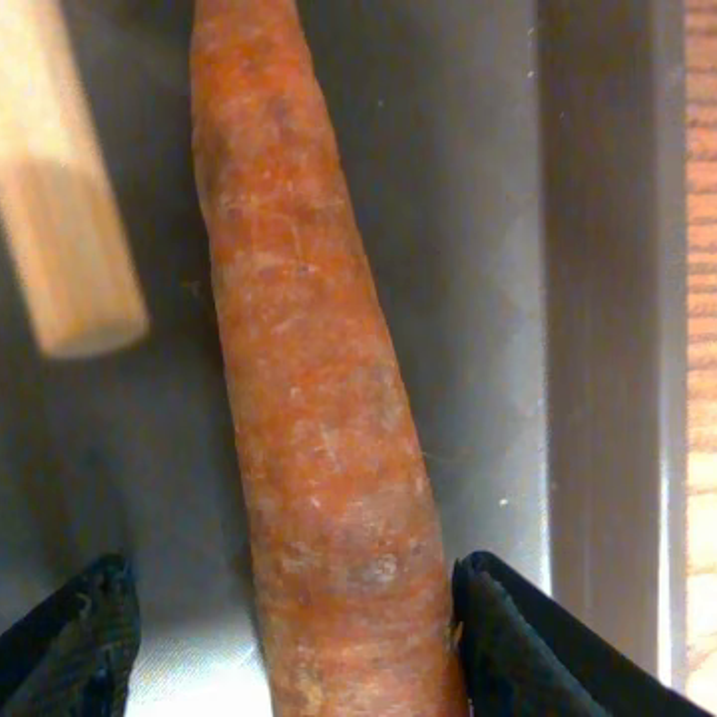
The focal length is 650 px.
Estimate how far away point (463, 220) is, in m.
0.103
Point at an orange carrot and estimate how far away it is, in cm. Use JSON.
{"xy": [343, 516], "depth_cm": 7.9}
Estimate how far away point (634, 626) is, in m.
0.104
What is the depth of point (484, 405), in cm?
10.6
